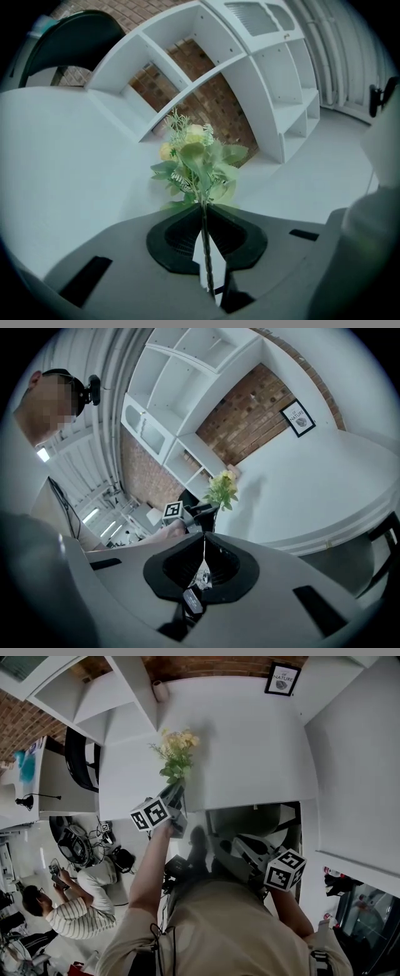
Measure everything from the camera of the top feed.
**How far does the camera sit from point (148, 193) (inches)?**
7.2 inches

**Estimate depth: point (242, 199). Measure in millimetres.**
606 millimetres

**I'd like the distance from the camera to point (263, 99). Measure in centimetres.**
33.2 centimetres

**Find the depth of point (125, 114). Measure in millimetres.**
267 millimetres

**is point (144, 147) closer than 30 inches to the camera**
yes

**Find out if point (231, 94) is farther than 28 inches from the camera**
no

